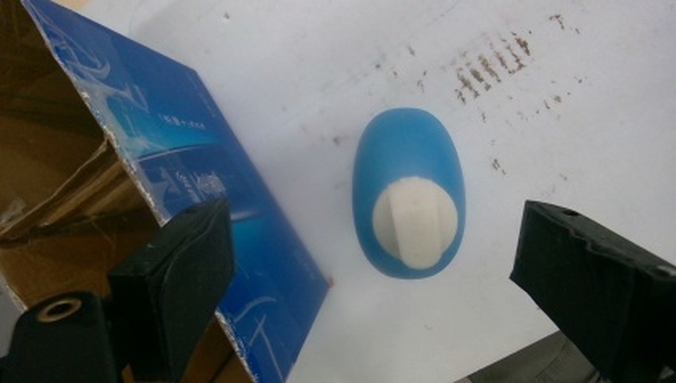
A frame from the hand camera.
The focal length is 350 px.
Prompt: For a two-finger grasp, how wide is the white cap, in m?
Response: 0.032

